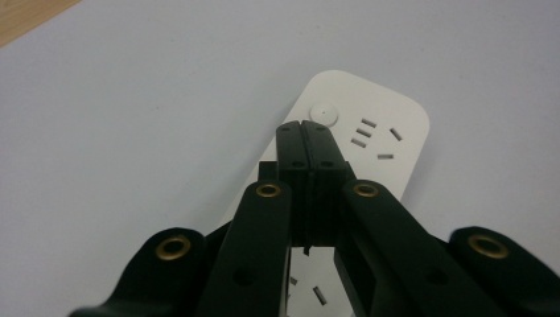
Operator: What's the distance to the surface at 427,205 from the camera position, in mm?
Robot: 163 mm, roughly.
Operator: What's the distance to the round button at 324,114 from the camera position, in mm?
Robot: 153 mm, roughly.
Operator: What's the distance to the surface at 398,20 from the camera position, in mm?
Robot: 220 mm, roughly.
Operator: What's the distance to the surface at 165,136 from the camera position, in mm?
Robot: 191 mm, roughly.
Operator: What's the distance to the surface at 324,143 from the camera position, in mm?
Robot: 98 mm, roughly.
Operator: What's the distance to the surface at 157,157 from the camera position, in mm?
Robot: 185 mm, roughly.
